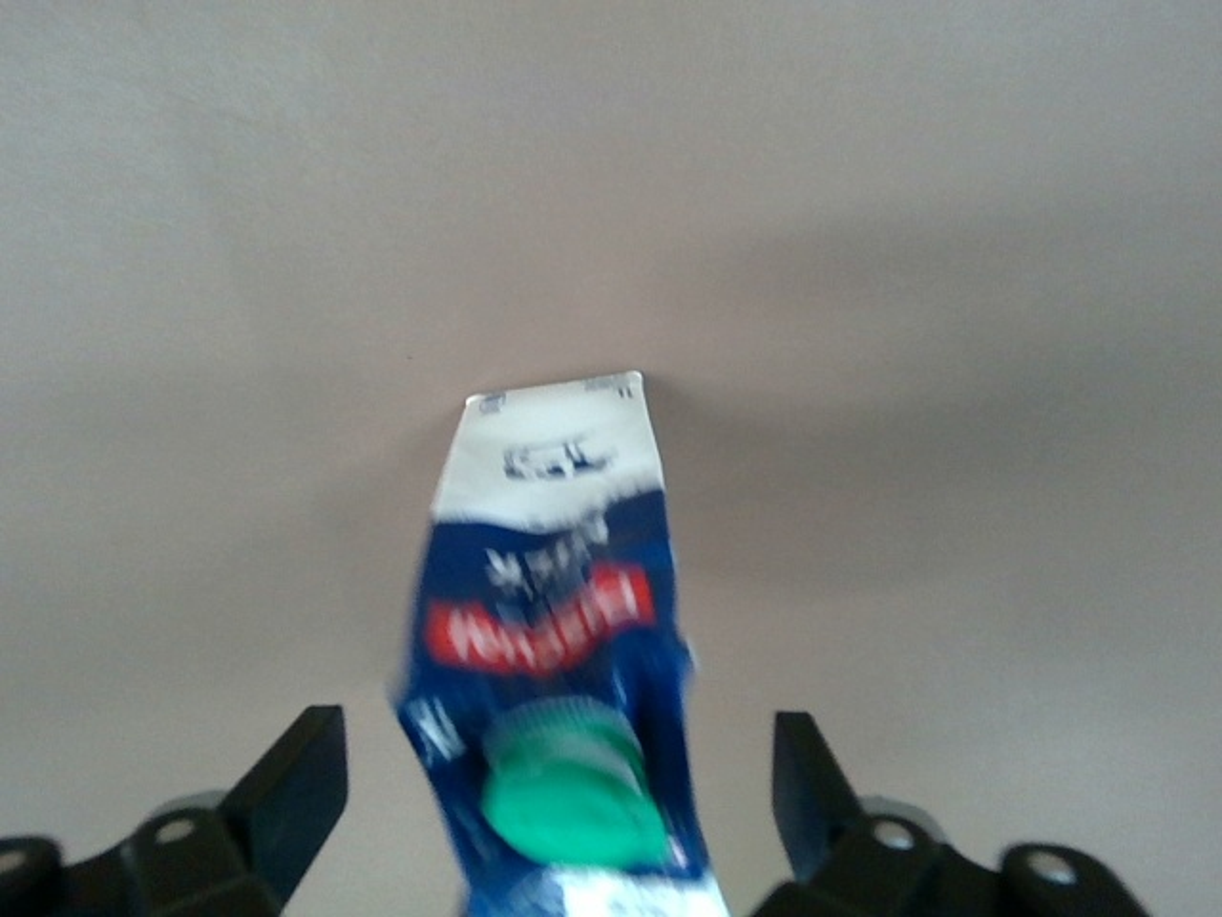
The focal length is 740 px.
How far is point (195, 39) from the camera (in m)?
0.255
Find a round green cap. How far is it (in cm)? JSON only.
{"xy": [566, 797], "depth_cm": 14.6}
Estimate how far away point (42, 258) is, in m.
0.280
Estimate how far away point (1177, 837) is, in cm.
43.9
